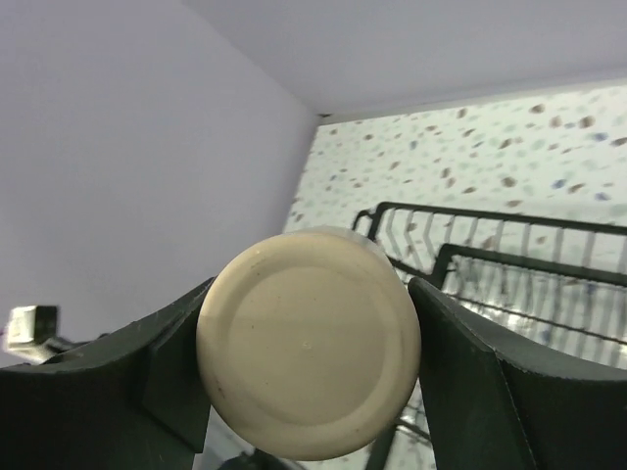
Depth order question: does the spot at pixel column 349, row 436 come after the spot at pixel column 481, row 55 going away from the camera? Answer in JSON.
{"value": false}
What's the distance between the spot at pixel column 481, row 55 and the spot at pixel column 409, row 27 (centimeters)? No need to be exact. Answer in JSON.
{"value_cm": 12}
Distance of the spot at pixel column 388, row 338 from the lens (centimeters)? No need to be exact. Answer in JSON.
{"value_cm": 10}
Tell me how far into the scene the spot at pixel column 204, row 190 sits, measured from the camera. Report lengths in centimeters. No need to be exact. Answer in JSON.
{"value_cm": 82}
Straight-line distance, the spot at pixel column 579, row 73 to the spot at pixel column 204, row 190 (centimeters)? No need to be exact. Answer in JSON.
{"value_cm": 70}
What's the distance from my viewpoint to the spot at pixel column 409, row 27 (centimeters)? No need to be exact. Answer in JSON.
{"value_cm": 61}
Depth of the spot at pixel column 579, row 73 from the viewer (centimeters)? No need to be exact. Answer in JSON.
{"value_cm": 57}
